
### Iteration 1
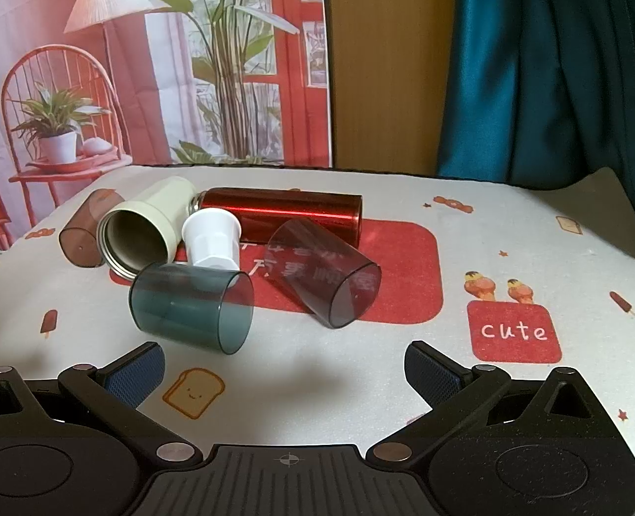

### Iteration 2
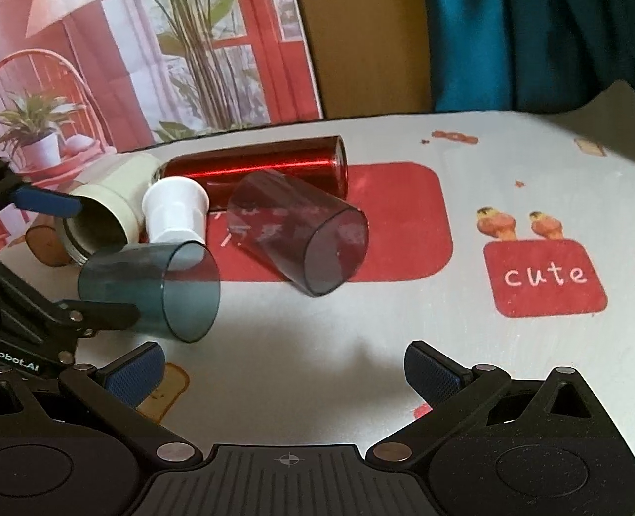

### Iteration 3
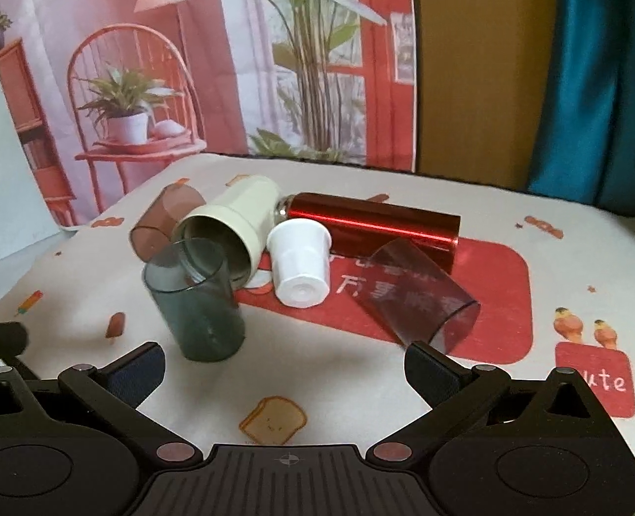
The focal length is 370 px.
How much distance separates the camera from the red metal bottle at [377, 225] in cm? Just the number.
36.5
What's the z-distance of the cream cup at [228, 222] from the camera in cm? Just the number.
32.6
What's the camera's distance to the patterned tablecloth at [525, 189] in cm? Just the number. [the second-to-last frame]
30.9
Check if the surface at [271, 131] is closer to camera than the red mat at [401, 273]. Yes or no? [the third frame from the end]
No.
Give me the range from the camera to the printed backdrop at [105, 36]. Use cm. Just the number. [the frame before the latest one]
58.0
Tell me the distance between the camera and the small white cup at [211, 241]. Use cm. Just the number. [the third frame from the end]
34.4
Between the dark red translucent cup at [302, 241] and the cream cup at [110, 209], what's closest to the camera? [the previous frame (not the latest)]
dark red translucent cup
